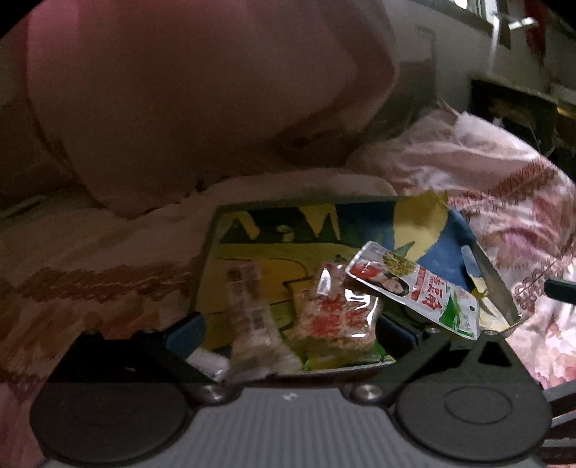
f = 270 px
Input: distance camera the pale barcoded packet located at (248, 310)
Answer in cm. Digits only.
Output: 23.1
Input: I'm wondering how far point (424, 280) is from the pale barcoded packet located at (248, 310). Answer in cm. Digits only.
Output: 18.5
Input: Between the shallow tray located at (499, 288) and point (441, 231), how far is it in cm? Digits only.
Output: 13.1
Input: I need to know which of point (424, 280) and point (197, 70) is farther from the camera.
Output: point (197, 70)
